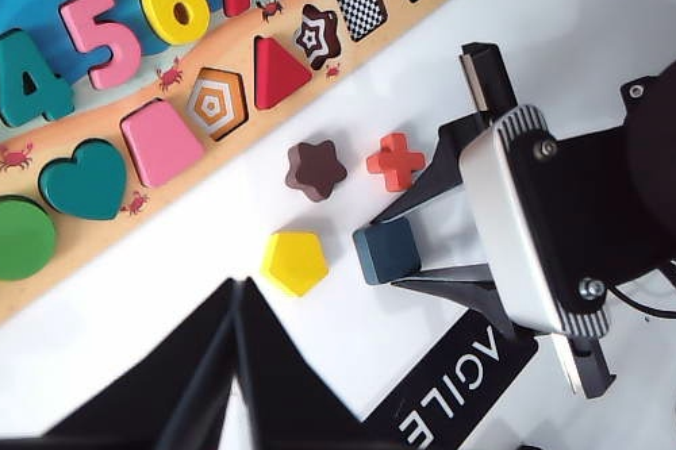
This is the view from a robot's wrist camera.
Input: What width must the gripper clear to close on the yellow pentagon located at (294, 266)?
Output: Around 3.4cm across.
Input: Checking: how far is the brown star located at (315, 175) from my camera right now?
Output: Its depth is about 33.1cm.
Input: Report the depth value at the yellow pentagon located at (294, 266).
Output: It's roughly 31.6cm from the lens.
